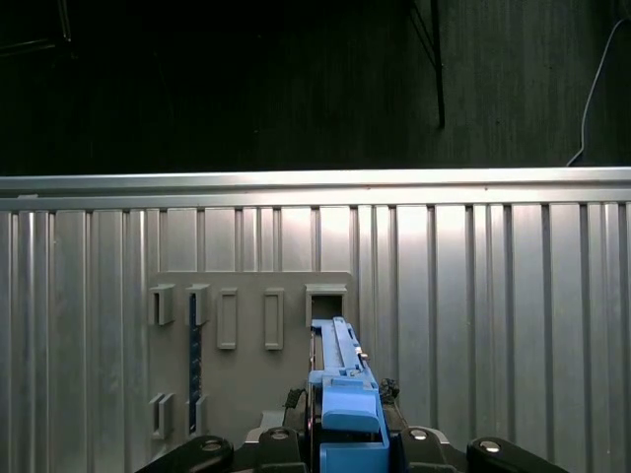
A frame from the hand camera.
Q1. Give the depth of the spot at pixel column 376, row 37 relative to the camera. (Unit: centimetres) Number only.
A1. 120.2

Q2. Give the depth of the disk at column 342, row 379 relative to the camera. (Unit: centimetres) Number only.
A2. 13.6

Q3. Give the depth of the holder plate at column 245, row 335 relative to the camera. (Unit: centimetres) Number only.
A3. 38.8

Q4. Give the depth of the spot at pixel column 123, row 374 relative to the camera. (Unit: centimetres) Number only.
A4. 40.0

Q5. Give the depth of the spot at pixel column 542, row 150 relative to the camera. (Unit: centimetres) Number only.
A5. 118.3

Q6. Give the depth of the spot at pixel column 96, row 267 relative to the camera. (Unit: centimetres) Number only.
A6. 40.2

